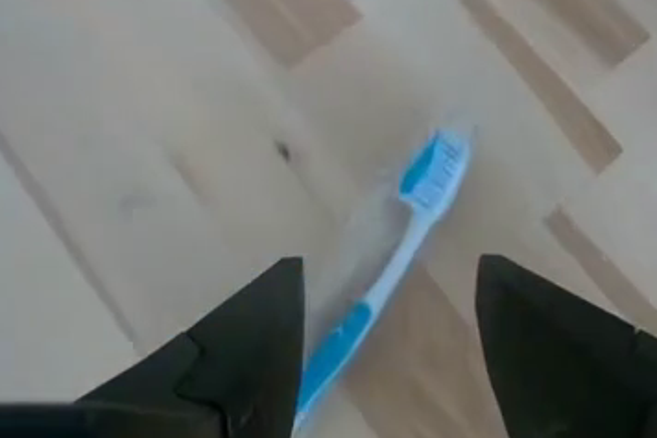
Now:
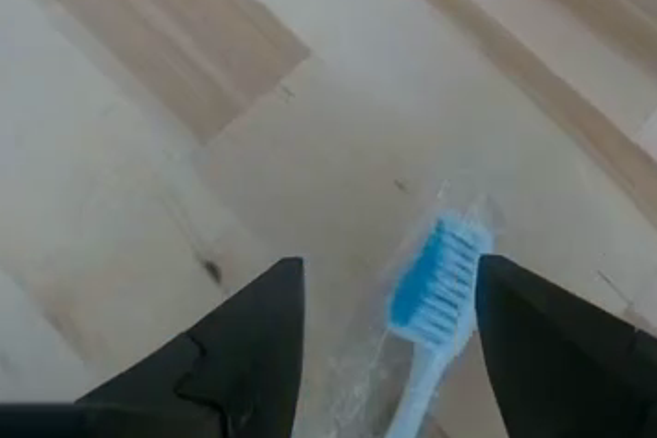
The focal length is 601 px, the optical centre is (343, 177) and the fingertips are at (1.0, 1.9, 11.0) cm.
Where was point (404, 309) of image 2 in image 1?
[408, 185]
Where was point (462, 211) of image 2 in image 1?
[453, 129]
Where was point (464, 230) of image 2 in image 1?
[452, 141]
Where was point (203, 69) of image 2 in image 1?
[288, 20]
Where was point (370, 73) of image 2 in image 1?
[402, 34]
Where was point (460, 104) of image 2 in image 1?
[461, 60]
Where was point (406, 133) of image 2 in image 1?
[422, 75]
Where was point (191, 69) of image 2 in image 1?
[279, 19]
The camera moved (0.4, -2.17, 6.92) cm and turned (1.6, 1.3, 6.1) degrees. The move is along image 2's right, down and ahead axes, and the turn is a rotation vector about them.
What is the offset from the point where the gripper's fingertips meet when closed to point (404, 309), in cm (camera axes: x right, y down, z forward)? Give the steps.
Match in image 1: (408, 185)
Lens distortion: small
Corrected for the turn = (408, 185) rotated by (-1.6, -1.3, -6.1) degrees = (396, 196)
Shift in y = 196 − 309 = -113 px
Pixels from centre = 196 − 177 = 19 px
Depth = (focal length × move down − pixels from centre × move ahead) ÷ shift = (601 × (-2.17) − 19 × 6.92) ÷ (-113) = (-1304.17 − 131.48) ÷ (-113) = -1435.65 ÷ (-113) = 12.7 cm
Right of the camera = (x − centre x) × depth ÷ focal length = (404 − 343) × 12.7 ÷ 601 = 1.3 cm
Down from the camera = (y − centre y) × depth ÷ focal length = (309 − 177) × 12.7 ÷ 601 = 2.8 cm
From the fingertips = (right, down, depth) − fingertips = (1.3, 2.8, 12.7) − (1.0, 1.9, 11.0) = (0.3, 0.9, 1.7) cm
Would closing now pinch that exact spot? maybe
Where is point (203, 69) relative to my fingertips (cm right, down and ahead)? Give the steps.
Match in image 1: (288, 20)
Lens distortion: small
Corrected for the turn = (288, 20) rotated by (-1.6, -1.3, -6.1) degrees = (259, 45)
Shift in x = 259 − 203 = 56 px
Pixels from centre = 259 − 343 = -84 px
Depth = (focal length × move right − pixels from centre × move ahead) ÷ shift = (601 × 0.4 − (-84) × 6.92) ÷ 56 = (240.4 − (-581.28)) ÷ 56 = 821.68 ÷ 56 = 14.7 cm
Right of the camera = (x − centre x) × depth ÷ focal length = (203 − 343) × 14.7 ÷ 601 = -3.4 cm
Down from the camera = (y − centre y) × depth ÷ focal length = (69 − 177) × 14.7 ÷ 601 = -2.6 cm
From the fingertips = (right, down, depth) − fingertips = (-3.4, -2.6, 14.7) − (1.0, 1.9, 11.0) = (-4.4, -4.5, 3.7) cm
Would closing now pinch that exact spot? no
